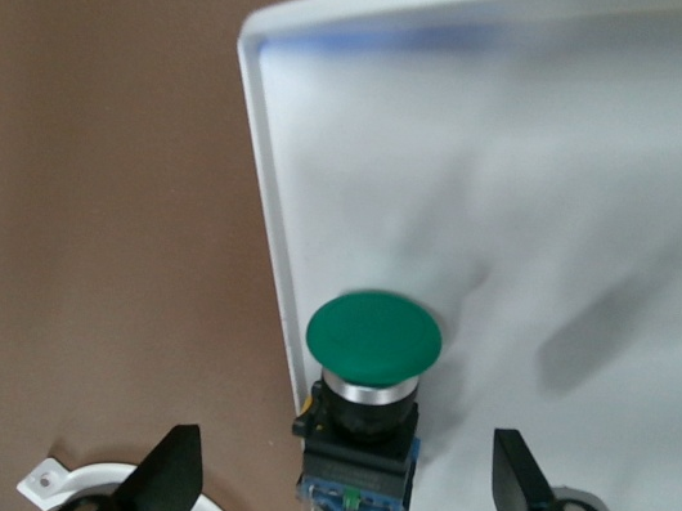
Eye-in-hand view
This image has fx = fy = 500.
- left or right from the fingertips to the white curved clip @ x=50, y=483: left
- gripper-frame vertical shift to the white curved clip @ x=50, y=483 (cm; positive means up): -11
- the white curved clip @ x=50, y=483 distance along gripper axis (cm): 16
